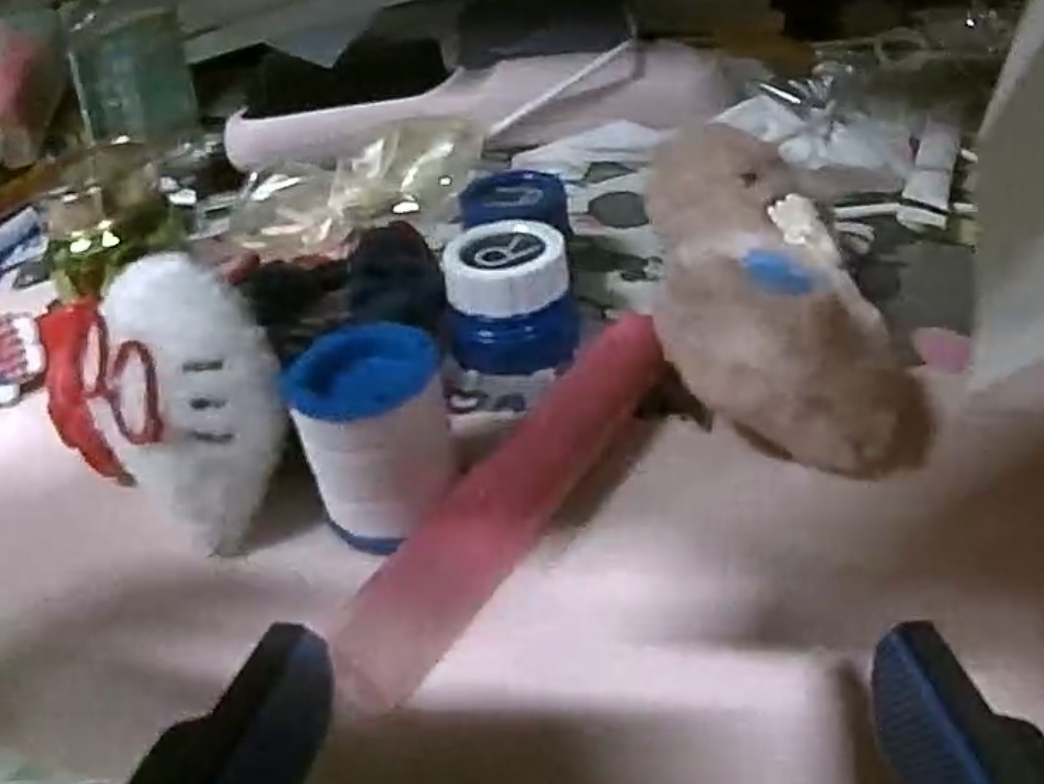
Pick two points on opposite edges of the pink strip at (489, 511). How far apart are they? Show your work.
Physical size ≈ 1.8 cm
Opposite edges: (455, 483), (534, 549)
Size in pixels = √((534 − 455)² + (549 − 483)²) = 103 px
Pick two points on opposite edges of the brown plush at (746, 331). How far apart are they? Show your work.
Physical size ≈ 3.9 cm
Opposite edges: (676, 378), (846, 266)
Size in pixels = √((846 − 676)² + (378 − 266)²) = 204 px
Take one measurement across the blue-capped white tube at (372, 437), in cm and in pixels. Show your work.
Physical size ≈ 2.6 cm
Opposite edges: (308, 459), (447, 412)
Size in pixels = √((447 − 308)² + (459 − 412)²) = 147 px
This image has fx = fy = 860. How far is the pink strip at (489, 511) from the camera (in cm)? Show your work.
Depth = focal length × physical size / size in pixels = 860 × 1.8 / 103 = 15.0 cm
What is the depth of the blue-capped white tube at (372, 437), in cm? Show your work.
Depth = focal length × physical size / size in pixels = 860 × 2.6 / 147 = 15.2 cm
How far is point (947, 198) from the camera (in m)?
0.243
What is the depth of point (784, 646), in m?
0.137
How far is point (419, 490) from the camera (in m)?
0.152
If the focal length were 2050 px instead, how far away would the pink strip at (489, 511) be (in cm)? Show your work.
Depth = focal length × physical size / size in pixels = 2050 × 1.8 / 103 = 35.8 cm
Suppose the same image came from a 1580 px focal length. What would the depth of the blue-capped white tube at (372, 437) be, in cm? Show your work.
Depth = focal length × physical size / size in pixels = 1580 × 2.6 / 147 = 27.9 cm
